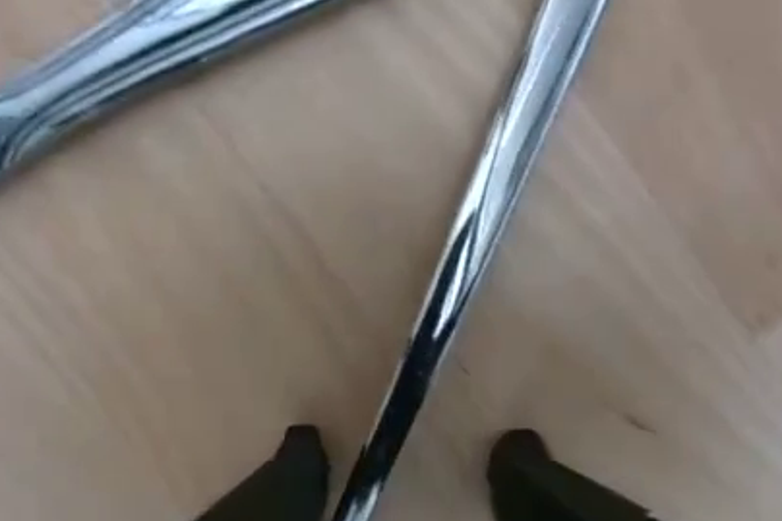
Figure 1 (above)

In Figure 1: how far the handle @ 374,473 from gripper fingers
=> About 1.8 cm
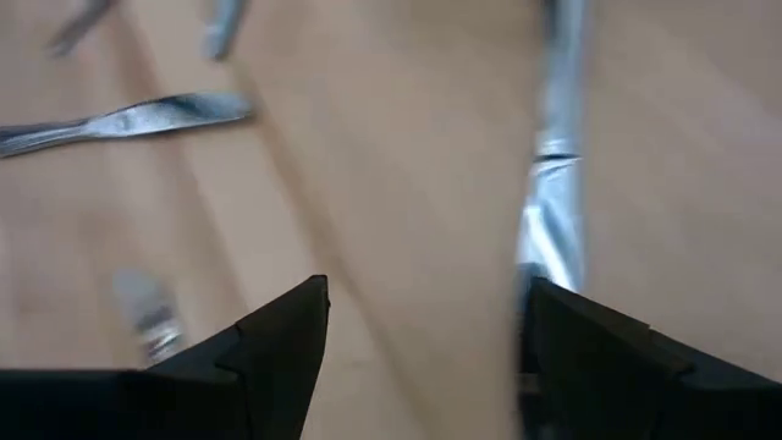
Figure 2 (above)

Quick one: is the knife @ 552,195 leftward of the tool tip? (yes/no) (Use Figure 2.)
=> No
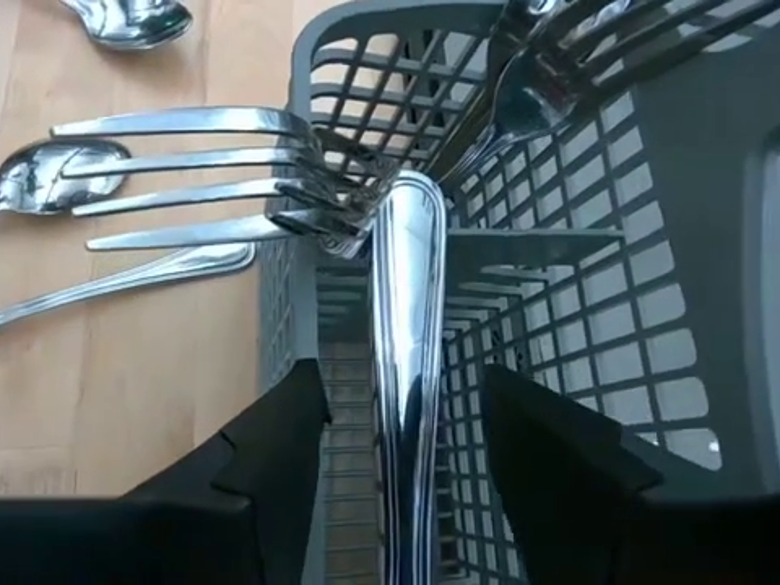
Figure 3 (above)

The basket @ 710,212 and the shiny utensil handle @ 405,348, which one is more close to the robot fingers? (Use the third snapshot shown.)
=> The shiny utensil handle
